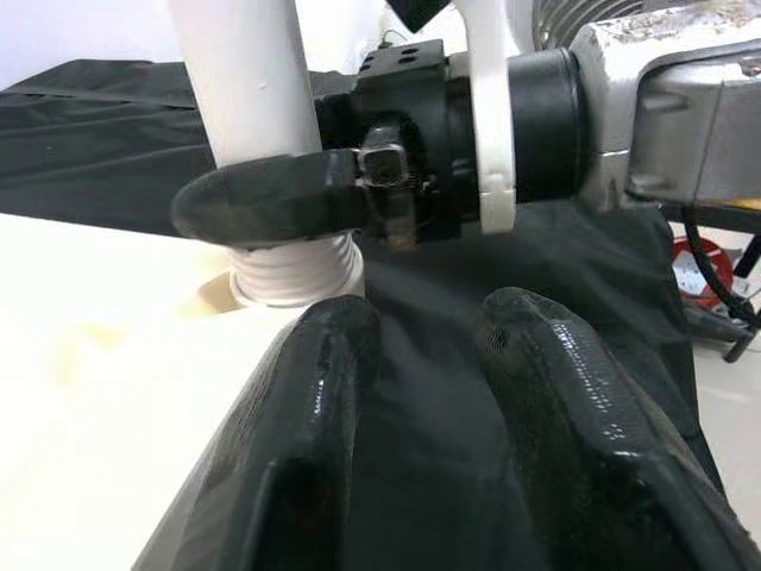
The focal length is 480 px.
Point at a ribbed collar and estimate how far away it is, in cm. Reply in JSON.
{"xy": [291, 268], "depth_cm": 15.5}
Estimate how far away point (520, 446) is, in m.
0.08
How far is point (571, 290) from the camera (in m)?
0.24
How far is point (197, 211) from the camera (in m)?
0.14
